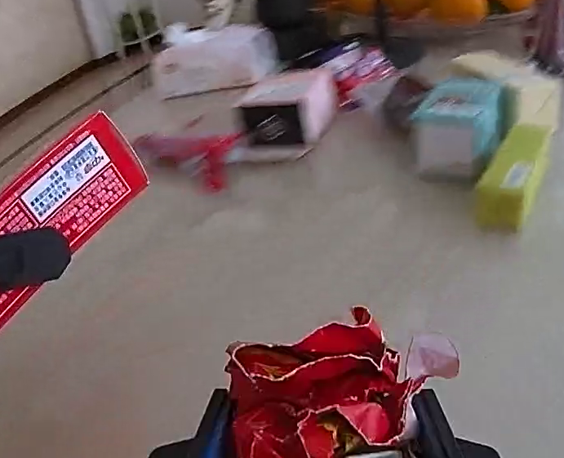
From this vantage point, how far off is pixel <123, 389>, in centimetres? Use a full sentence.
Looking through the camera, pixel <123, 389> is about 23.2 cm away.
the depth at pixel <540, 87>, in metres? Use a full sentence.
The camera sees pixel <540, 87> at a depth of 0.332 m.
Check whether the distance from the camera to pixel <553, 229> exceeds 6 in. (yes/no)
yes
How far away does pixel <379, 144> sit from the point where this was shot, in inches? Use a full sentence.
The camera sees pixel <379, 144> at a depth of 15.5 in.
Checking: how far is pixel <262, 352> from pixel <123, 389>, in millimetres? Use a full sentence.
The vector from pixel <262, 352> to pixel <123, 389> has a length of 149 mm.
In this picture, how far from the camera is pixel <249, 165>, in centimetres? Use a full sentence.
The z-distance from the camera to pixel <249, 165> is 41.0 cm.
